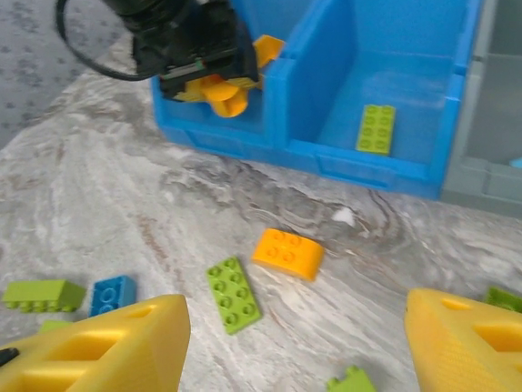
The distance from the gripper fingertips to the blue bin located at column 309, row 157 is what?
A) 6 cm B) 12 cm C) 24 cm
-> C
distance from fingertips to the rounded orange block located at column 287, row 253?
A) 14 cm B) 36 cm C) 8 cm D) 22 cm
-> D
